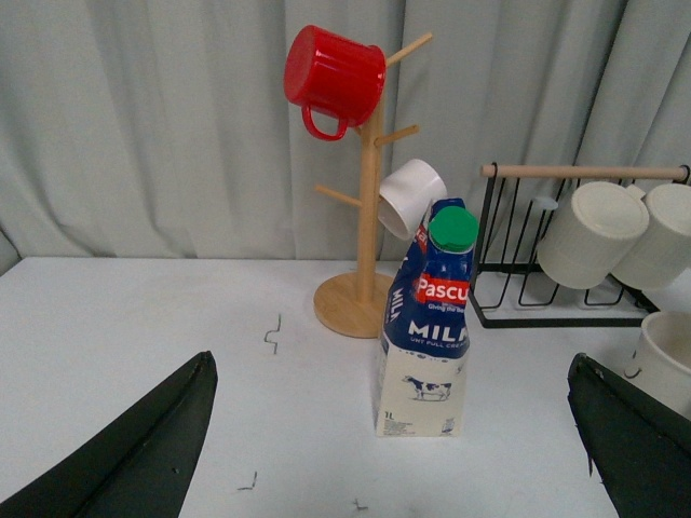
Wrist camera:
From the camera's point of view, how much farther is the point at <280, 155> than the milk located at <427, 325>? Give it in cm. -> ~23 cm.
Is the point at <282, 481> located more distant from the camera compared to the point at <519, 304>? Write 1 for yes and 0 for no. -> 0
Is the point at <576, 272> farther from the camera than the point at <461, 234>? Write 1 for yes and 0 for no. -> 1
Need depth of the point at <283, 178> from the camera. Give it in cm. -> ~55 cm.
